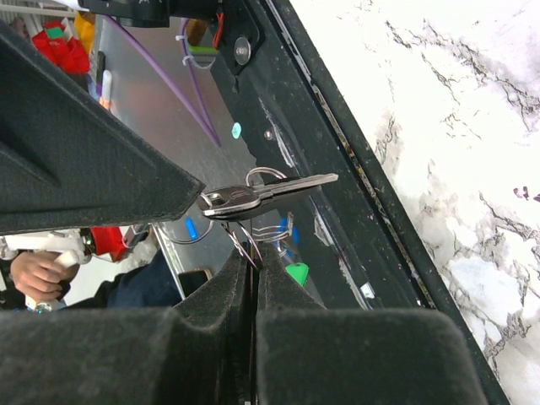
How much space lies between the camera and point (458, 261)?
0.263 meters

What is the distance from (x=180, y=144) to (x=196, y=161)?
5.4cm

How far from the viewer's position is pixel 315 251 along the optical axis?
15.11 inches

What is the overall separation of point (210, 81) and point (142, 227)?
19.35 inches

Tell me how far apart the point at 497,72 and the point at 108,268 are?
1.362 m

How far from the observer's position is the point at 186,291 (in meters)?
0.697

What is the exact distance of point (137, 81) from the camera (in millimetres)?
647

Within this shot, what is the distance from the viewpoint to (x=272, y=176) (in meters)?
0.409

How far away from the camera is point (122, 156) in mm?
91

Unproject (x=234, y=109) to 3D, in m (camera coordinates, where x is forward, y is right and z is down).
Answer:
(0.429, -0.049, -0.124)

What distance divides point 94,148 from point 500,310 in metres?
0.289

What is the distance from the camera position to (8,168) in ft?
0.268

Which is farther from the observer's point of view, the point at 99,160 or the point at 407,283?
the point at 407,283

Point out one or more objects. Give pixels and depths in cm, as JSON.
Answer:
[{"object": "silver key", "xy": [253, 197], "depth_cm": 12.9}]

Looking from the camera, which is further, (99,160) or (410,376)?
(99,160)

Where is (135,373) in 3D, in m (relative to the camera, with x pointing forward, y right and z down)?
(0.029, -0.012, 0.015)

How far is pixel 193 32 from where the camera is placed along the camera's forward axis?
0.453m

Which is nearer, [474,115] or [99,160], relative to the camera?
[99,160]
